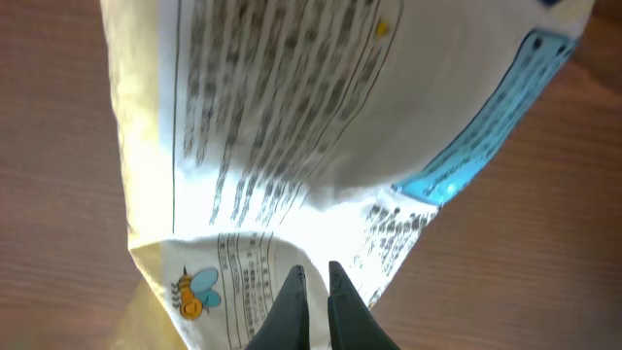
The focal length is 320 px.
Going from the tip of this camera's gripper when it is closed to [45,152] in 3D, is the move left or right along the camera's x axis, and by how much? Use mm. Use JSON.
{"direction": "left", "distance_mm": 120}

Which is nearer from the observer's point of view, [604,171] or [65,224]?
[604,171]

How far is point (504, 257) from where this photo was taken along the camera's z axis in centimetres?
16.7

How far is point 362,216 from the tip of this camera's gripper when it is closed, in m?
0.062

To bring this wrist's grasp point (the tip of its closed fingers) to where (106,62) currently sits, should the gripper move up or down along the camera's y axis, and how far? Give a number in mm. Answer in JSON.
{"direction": "up", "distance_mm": 78}

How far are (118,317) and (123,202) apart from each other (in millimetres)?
100

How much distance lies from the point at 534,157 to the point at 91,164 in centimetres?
19.9

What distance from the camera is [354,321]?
61 mm

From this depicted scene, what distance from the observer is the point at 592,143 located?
0.431 ft

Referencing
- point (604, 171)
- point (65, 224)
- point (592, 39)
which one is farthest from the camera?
point (65, 224)

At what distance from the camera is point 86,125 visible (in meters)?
0.135

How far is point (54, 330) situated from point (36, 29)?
203 millimetres

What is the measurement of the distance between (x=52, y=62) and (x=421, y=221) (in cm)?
17.2

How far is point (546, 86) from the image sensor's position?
0.120 metres

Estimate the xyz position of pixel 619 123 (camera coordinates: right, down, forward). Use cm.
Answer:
(12.6, -2.0, 12.7)

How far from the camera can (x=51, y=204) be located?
0.158 meters

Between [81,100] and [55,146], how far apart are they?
0.029m

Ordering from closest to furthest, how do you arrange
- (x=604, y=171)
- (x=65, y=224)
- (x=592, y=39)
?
(x=592, y=39) → (x=604, y=171) → (x=65, y=224)

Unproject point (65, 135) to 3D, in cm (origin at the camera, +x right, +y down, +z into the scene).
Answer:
(-10.7, -1.7, 13.8)

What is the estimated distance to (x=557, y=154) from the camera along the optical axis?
13.5 centimetres

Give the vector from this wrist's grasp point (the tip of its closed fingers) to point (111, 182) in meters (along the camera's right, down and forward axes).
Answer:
(-0.094, -0.031, 0.055)

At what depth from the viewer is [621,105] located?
123 millimetres

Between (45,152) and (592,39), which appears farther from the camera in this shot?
(45,152)

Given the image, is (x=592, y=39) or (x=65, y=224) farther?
(x=65, y=224)

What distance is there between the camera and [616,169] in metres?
0.138

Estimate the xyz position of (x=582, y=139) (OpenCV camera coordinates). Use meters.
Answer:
(0.115, -0.014, 0.131)

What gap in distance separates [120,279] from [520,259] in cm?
22.6
